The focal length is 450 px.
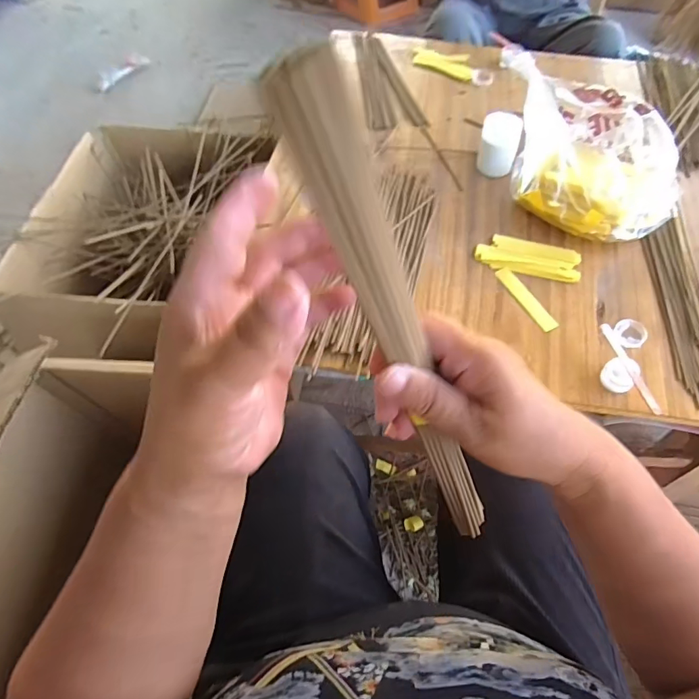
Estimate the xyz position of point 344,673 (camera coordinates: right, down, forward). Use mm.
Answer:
(-2, 181, 228)

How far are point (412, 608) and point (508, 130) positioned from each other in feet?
2.13

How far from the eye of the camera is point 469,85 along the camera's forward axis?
33.59 inches

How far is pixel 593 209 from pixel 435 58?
0.51 metres

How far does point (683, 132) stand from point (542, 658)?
2.770 ft

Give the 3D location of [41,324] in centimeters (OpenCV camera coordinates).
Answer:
(-41.3, -2.3, 68.9)

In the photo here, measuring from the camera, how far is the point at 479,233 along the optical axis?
632 millimetres

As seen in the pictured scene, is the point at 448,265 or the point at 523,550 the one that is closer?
the point at 523,550

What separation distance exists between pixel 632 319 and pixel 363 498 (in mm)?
394

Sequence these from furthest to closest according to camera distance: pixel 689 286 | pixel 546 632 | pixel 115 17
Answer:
pixel 115 17 → pixel 689 286 → pixel 546 632

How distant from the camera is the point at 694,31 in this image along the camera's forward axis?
1.63 metres

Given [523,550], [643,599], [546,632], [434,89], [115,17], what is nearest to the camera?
[643,599]

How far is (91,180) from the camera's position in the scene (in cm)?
89.1

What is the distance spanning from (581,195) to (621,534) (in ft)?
1.62

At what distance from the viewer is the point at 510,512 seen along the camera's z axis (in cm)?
41.3

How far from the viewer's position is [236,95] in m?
1.68

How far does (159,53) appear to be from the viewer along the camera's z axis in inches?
77.47

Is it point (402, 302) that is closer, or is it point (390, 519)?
point (402, 302)

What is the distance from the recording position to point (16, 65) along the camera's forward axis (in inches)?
73.28

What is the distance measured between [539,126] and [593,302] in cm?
26.3

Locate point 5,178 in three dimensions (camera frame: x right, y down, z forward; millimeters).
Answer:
(-1035, -498, 1627)

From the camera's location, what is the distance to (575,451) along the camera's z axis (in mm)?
206
